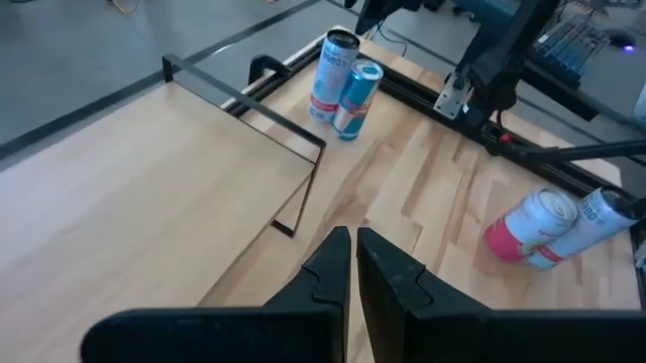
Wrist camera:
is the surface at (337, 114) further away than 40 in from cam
Nope.
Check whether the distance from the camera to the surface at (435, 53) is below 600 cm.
Yep.
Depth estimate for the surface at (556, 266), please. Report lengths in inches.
20.9
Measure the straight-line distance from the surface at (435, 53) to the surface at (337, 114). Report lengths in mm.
2608
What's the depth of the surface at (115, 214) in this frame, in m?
0.263
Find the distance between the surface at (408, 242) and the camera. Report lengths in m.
0.493
